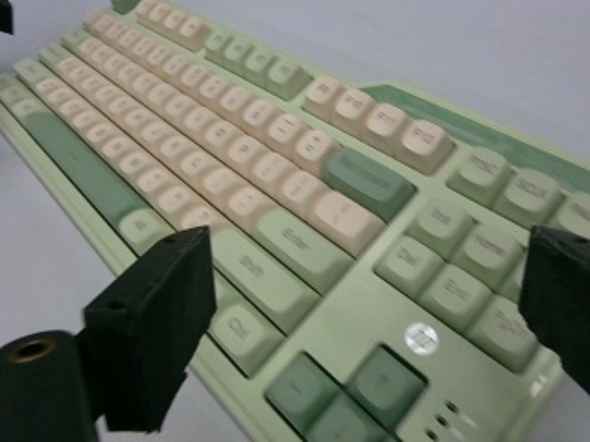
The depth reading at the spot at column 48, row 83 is 266mm.
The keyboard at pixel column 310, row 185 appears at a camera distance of 165mm.
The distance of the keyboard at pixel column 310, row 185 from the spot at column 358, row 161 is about 22mm.
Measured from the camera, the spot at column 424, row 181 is 158mm away.
